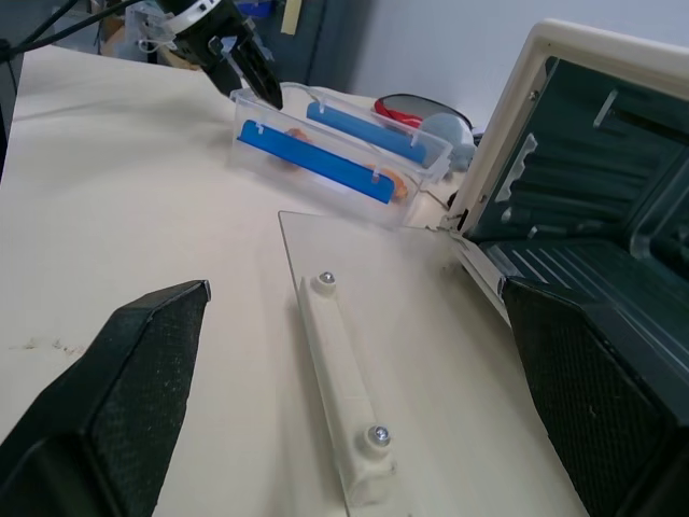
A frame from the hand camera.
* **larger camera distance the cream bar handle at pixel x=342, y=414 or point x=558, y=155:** Point x=558, y=155
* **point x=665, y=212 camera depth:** 37.8 cm
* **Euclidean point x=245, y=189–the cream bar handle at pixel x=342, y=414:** 25.4 cm
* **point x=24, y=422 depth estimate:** 5.4 cm
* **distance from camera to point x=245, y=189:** 38.6 cm
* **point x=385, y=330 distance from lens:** 26.7 cm
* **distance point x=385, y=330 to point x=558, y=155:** 18.9 cm
